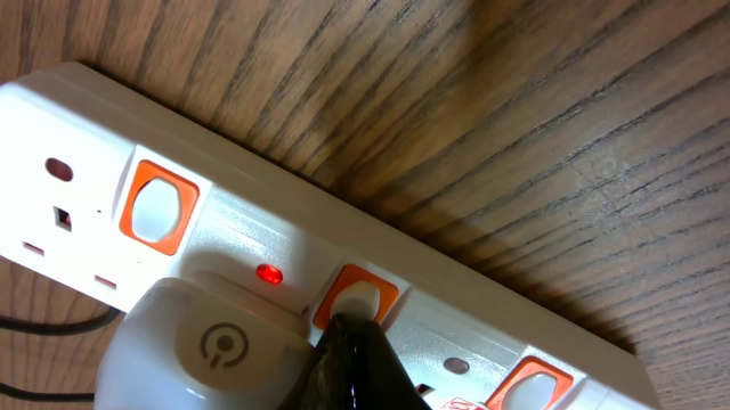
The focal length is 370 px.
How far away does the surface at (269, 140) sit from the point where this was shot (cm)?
About 9.7 centimeters from the camera.
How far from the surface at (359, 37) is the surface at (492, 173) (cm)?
The distance is about 4.4 centimeters.
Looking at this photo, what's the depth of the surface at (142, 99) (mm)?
Around 93 millimeters.
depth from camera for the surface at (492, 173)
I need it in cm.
Estimated at 9.0 centimeters.
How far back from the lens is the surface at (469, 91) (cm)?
Its depth is about 7.9 centimeters.
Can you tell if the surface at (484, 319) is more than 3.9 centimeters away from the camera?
Yep
